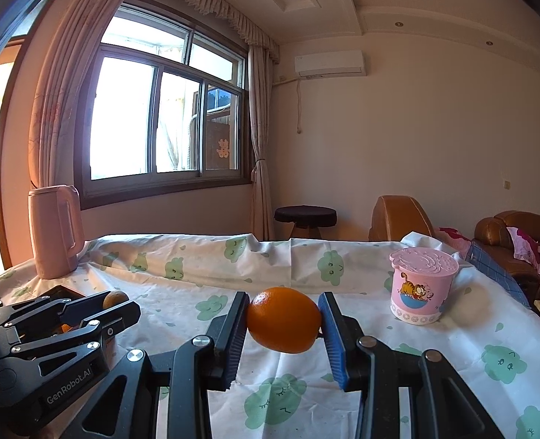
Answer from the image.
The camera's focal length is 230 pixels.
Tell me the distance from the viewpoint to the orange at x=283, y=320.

9.6 cm

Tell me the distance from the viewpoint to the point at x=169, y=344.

21.7 cm

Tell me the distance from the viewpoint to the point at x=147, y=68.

124.8 cm

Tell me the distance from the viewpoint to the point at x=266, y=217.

245.9 cm

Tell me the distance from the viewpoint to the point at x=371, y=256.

36.2 cm

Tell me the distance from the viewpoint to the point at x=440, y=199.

186.1 cm

